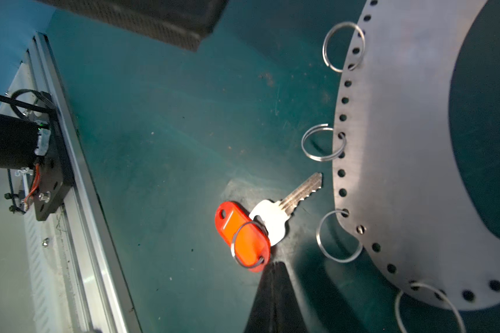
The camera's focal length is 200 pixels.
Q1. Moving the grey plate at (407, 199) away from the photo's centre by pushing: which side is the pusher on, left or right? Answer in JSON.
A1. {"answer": "left"}

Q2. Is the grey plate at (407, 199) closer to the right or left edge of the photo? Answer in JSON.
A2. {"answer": "right"}

